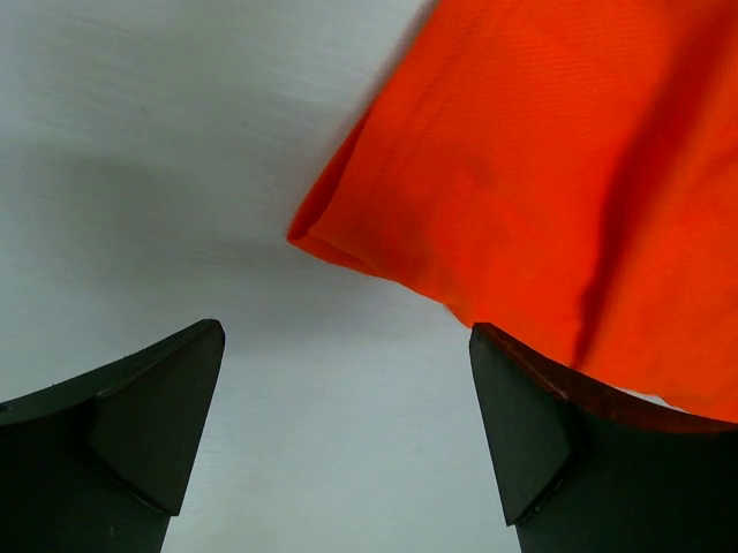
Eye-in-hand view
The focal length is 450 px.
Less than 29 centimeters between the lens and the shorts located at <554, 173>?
Yes
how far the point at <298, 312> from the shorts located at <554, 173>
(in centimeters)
12.0 centimeters
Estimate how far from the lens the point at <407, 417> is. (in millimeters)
270 millimeters
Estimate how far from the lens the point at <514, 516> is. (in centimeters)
10.7 centimeters
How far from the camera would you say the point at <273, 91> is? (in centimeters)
14.1 centimeters
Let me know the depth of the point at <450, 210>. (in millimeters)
175 millimeters
